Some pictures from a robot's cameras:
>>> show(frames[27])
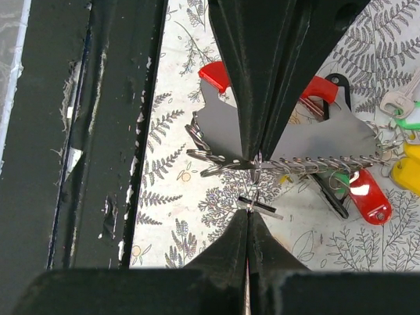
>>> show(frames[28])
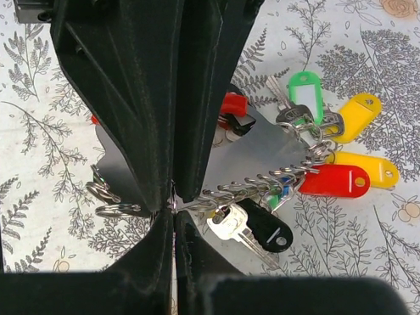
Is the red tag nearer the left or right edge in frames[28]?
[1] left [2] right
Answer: 2
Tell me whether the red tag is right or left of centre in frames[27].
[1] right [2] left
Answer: 1
